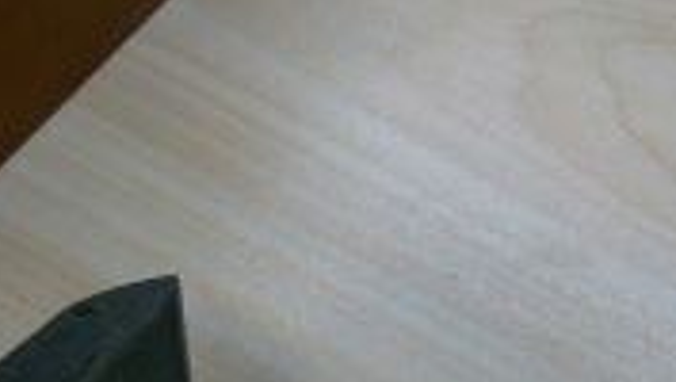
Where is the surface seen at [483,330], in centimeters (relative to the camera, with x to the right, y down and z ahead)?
(1.9, 1.8, 10.4)

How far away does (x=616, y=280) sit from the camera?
0.105m

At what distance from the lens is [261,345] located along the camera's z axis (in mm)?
108

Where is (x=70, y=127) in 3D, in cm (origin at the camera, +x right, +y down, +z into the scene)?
(-3.9, -0.9, 13.2)

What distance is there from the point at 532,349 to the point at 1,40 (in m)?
0.082

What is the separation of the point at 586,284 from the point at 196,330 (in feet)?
0.168

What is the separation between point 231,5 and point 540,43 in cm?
5.1

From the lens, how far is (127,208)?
0.123m

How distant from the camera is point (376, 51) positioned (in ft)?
0.437

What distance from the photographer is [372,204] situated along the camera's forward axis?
0.118 m

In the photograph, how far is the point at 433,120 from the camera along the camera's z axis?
12.4 cm

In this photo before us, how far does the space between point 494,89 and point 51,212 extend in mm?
66

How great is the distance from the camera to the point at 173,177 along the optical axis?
0.125 metres

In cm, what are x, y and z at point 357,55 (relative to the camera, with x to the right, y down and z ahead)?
(0.4, -2.1, 13.3)

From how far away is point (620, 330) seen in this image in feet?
0.333

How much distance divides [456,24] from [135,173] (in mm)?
54

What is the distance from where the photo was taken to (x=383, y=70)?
13.1 cm
